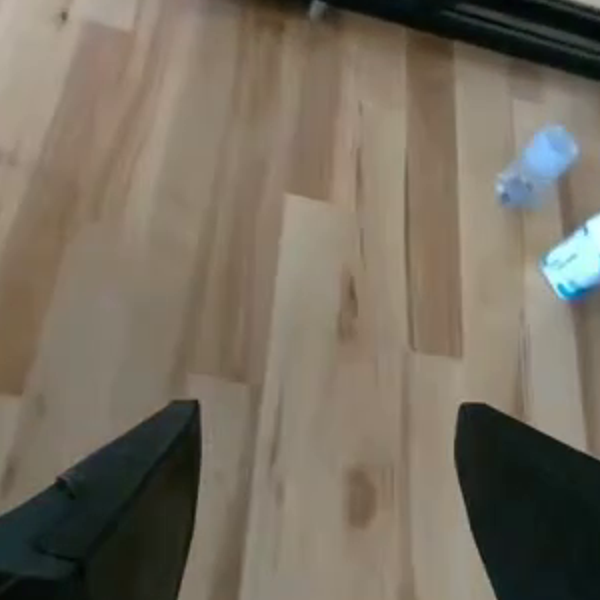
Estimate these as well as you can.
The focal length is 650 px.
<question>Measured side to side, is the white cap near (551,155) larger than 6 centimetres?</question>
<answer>No</answer>
